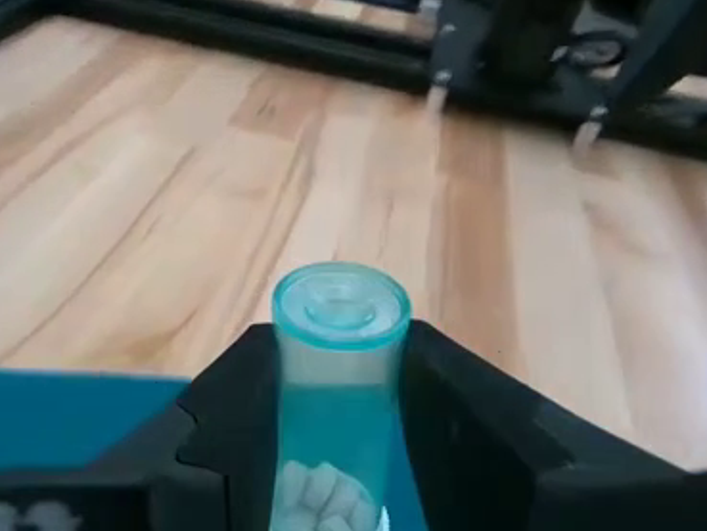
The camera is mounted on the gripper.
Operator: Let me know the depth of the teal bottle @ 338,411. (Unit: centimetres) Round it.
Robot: Its depth is about 10 cm.
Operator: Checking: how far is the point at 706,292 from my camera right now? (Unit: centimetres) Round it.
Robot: 34 cm, roughly.
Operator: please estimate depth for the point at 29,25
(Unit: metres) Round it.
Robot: Depth: 0.43 m.
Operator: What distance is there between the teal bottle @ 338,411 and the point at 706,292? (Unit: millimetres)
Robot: My estimate is 303 mm.
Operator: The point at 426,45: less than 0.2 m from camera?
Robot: no
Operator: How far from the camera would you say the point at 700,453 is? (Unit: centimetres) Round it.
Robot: It's 25 cm away.
